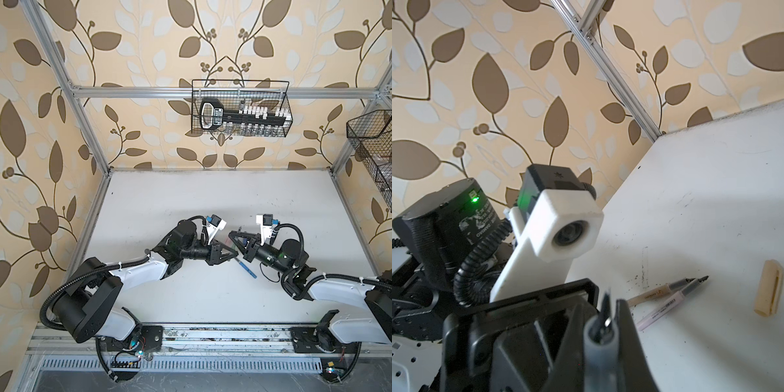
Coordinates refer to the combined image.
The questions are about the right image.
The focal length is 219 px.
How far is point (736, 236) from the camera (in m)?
0.312
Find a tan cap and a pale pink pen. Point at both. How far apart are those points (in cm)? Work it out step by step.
Tan cap: pixel (768, 288), depth: about 23.3 cm
Pale pink pen: pixel (668, 306), depth: about 30.3 cm
Offset across the image: about 10.0 cm
Depth offset = 30.3 - 23.3 = 7.0 cm
Distance = sqrt(offset across the image^2 + depth offset^2) = sqrt(10.0^2 + 7.0^2) = 12.2 cm
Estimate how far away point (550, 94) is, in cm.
70.4
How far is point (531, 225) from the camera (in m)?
0.115
